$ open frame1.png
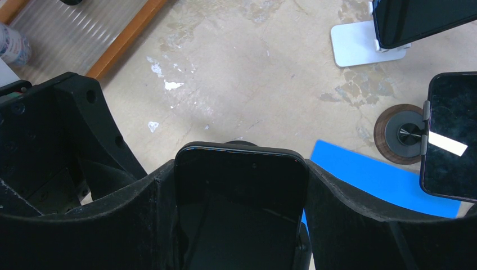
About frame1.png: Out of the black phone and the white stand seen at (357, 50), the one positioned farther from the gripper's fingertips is the white stand.
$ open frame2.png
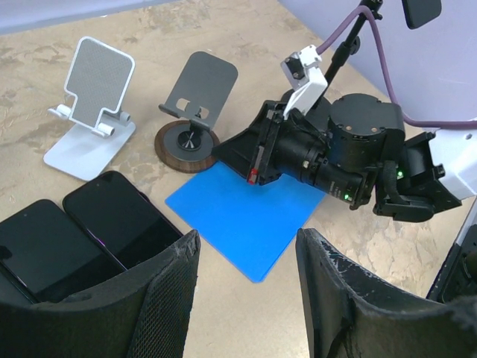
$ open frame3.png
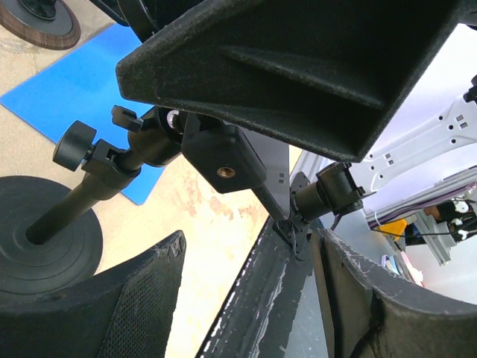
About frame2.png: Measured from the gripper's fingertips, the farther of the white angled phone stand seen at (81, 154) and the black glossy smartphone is the white angled phone stand.
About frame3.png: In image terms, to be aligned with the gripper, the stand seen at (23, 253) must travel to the right.
